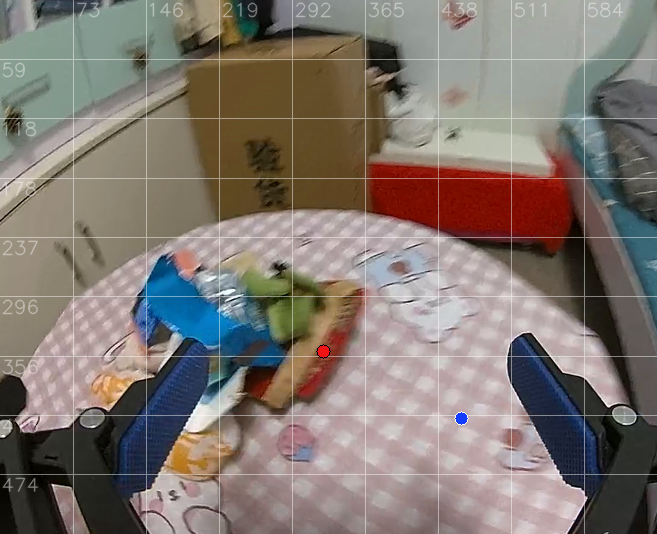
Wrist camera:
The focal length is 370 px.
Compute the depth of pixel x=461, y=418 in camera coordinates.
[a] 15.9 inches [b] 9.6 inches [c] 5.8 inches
b
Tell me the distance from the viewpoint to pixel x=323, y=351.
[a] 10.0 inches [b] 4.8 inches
a
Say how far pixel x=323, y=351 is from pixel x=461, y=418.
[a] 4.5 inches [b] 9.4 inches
a
